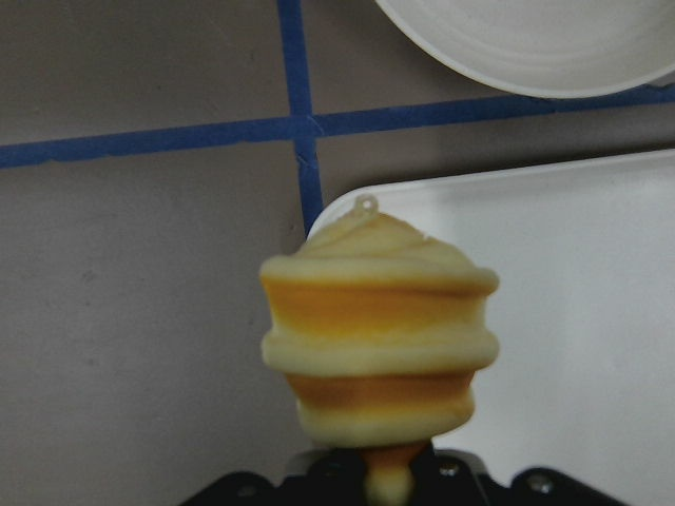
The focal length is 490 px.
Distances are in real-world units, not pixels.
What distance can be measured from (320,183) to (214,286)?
0.236ft

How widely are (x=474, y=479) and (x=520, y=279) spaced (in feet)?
0.484

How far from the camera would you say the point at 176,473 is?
0.266 meters

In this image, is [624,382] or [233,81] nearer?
[233,81]

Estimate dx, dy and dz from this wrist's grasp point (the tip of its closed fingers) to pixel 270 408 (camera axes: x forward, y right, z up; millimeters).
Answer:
(97, -48, -23)

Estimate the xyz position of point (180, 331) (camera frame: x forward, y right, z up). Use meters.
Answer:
(0.245, -0.079, -0.038)

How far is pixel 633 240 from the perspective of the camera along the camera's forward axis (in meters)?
0.237

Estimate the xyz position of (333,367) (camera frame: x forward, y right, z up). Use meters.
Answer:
(0.106, -0.001, -0.025)

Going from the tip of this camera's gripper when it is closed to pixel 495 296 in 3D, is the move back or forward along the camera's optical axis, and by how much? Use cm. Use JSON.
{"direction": "forward", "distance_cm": 8.0}

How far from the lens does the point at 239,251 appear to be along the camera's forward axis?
23.6cm

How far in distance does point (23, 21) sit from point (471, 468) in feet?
0.789

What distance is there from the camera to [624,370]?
0.834 ft

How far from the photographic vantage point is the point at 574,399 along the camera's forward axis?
25.7 centimetres

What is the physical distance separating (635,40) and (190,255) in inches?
8.58

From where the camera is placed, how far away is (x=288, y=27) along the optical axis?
21.1 cm

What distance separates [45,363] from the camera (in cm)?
24.7

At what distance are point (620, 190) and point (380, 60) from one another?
12.8cm

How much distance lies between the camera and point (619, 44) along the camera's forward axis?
0.676 feet

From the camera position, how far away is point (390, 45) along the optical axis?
0.703ft

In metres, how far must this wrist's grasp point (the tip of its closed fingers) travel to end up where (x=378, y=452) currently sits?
0.051

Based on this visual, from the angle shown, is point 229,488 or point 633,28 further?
point 633,28

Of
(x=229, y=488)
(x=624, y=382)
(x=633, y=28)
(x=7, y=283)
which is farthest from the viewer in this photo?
(x=624, y=382)

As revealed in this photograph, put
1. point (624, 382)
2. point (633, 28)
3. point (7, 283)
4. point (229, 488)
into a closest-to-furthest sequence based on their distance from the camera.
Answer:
point (229, 488) < point (633, 28) < point (7, 283) < point (624, 382)

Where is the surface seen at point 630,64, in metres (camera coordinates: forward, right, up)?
(0.200, 0.119, 0.078)

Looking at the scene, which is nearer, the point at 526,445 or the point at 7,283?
the point at 7,283

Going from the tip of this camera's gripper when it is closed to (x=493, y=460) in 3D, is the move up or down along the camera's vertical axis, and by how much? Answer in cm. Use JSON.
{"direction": "down", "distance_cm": 5.3}

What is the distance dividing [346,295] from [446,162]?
0.140 m
